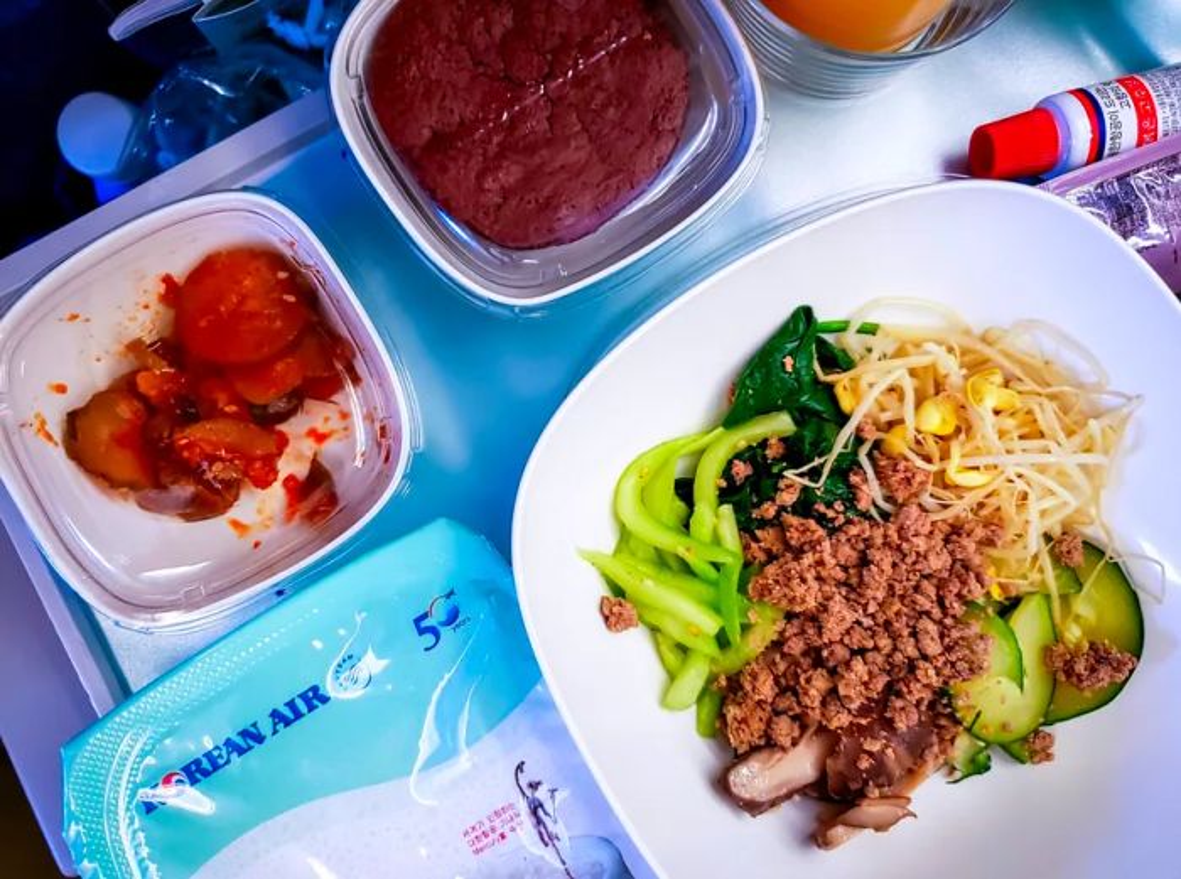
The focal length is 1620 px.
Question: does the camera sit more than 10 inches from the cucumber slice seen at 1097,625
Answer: yes

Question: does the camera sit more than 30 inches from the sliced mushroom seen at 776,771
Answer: no

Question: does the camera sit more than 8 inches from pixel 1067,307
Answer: yes

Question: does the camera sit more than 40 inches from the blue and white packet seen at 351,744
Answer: no

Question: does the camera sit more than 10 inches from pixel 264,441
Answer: yes

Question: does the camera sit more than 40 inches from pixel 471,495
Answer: no

